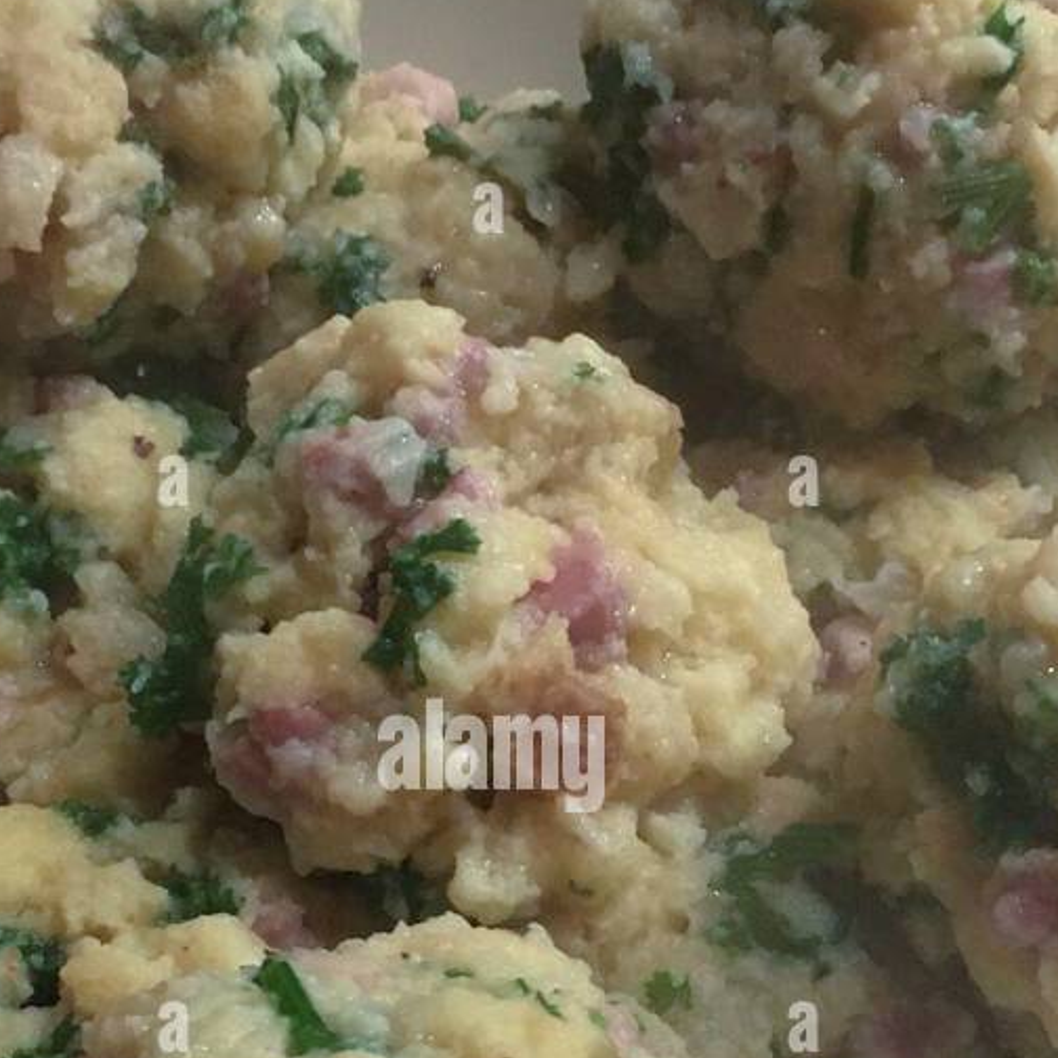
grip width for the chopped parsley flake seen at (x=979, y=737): 1.1 centimetres
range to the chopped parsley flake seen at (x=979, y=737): 28.5 centimetres
